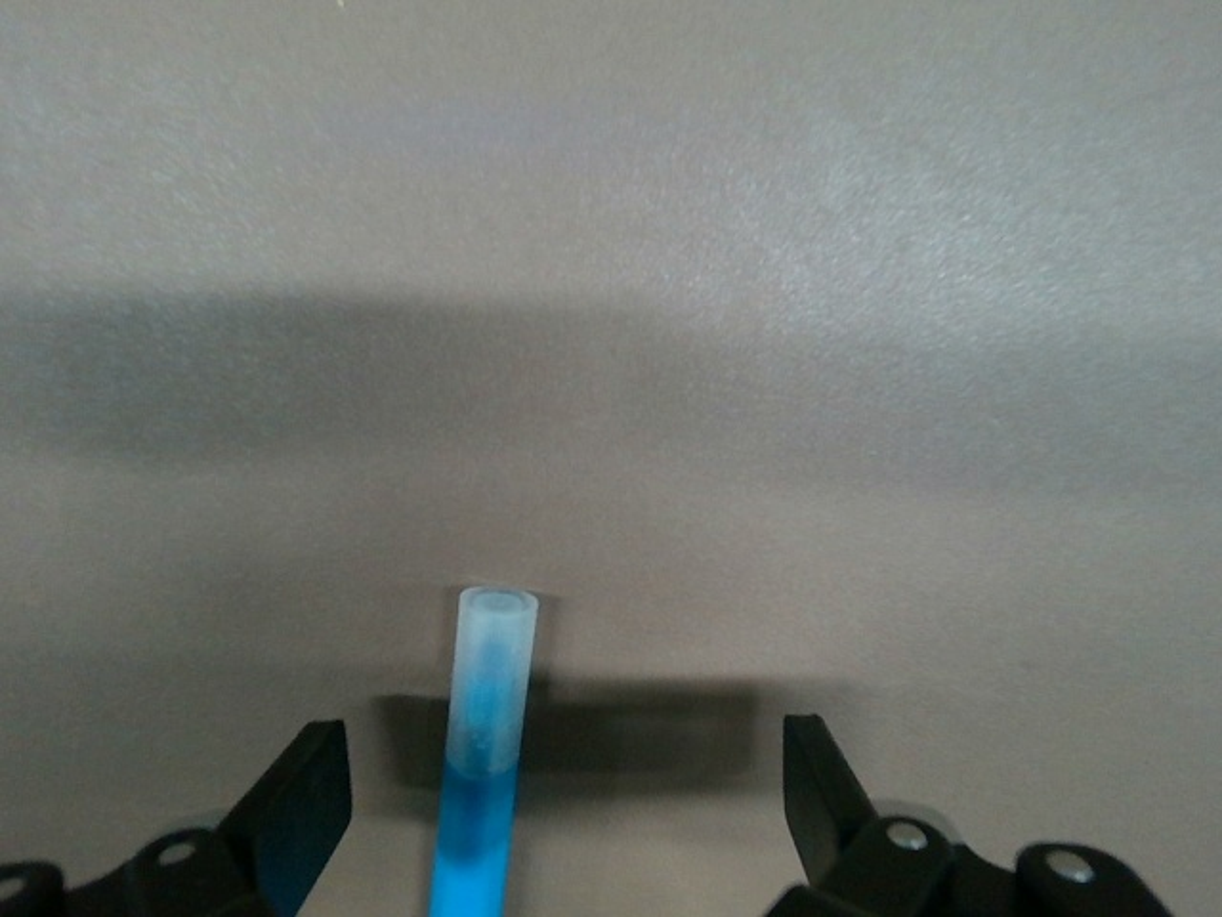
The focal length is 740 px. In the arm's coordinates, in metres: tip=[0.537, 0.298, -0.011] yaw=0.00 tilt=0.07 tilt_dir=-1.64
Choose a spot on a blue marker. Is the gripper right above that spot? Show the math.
Blue marker: at (493, 640)
Where the gripper would land: (566, 730)
Offset right in the image ~ -0.013 m
Offset up in the image ~ 0.028 m
Image right, in the arm's axes = (cos(yaw), sin(yaw)) = (cos(0.00), sin(0.00)) = (1.000, 0.000)
Image up, in the arm's axes = (-sin(yaw), cos(yaw)) = (0.000, 1.000)
Move = offset right * image right + offset up * image up = -0.013 * (1.000, 0.000) + 0.028 * (0.000, 1.000) = (-0.013, 0.028) m
Target = tip + move = (0.537, 0.298) + (-0.013, 0.028) = (0.524, 0.326) m
Distance to move = sqrt((-0.013)**2 + 0.028**2) = 0.031 m
Lined up (within 0.02 m)? 0.031 >= 0.02, so no
